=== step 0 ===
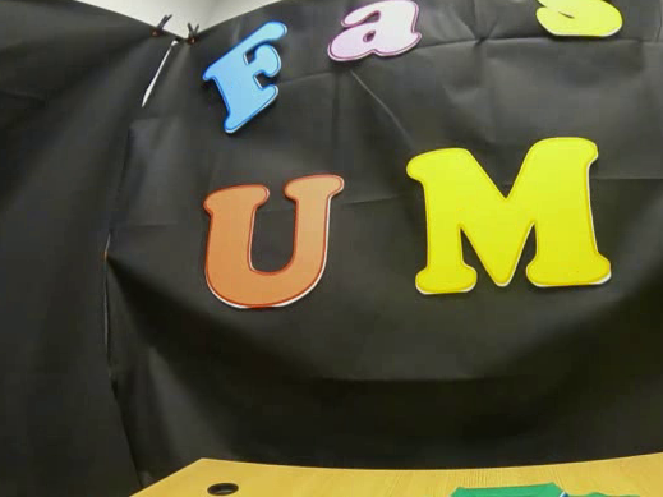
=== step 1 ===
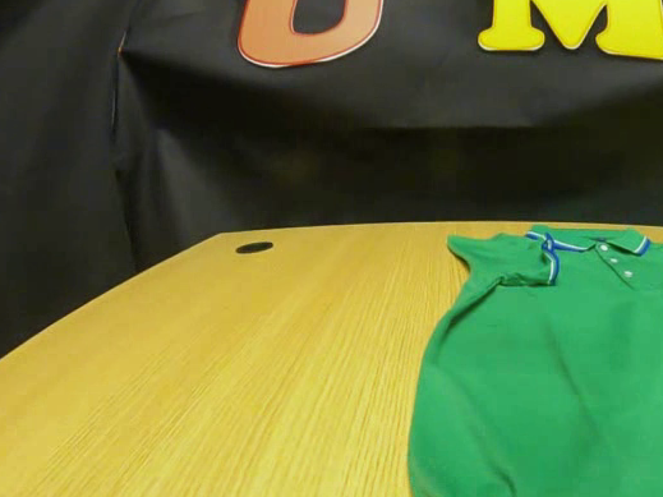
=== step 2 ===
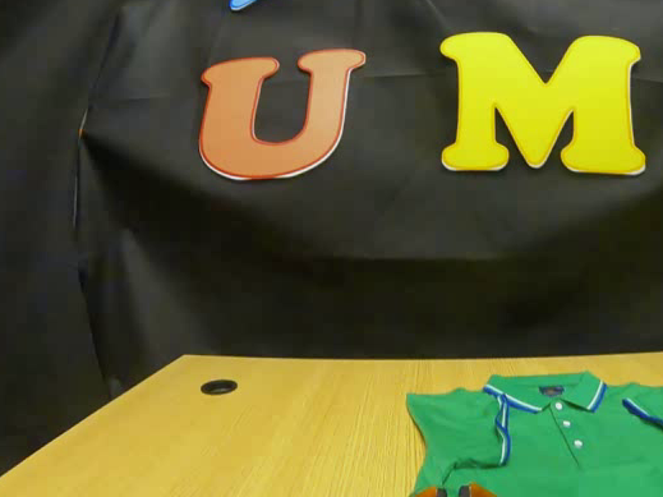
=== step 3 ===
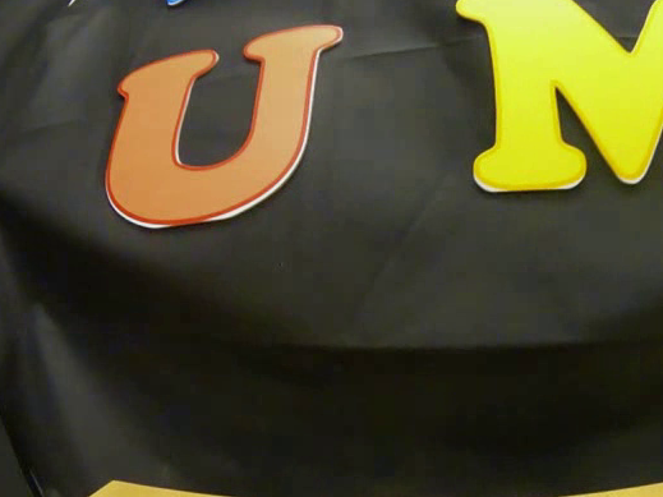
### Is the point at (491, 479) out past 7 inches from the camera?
yes

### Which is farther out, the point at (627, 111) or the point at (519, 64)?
the point at (519, 64)

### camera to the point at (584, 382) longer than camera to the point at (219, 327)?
no

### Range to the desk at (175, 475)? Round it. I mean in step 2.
13 inches

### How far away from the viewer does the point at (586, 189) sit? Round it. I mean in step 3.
13 inches

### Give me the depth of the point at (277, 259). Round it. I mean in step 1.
20 inches

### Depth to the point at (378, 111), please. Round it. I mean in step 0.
31 inches

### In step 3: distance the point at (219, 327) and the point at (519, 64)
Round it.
17 inches

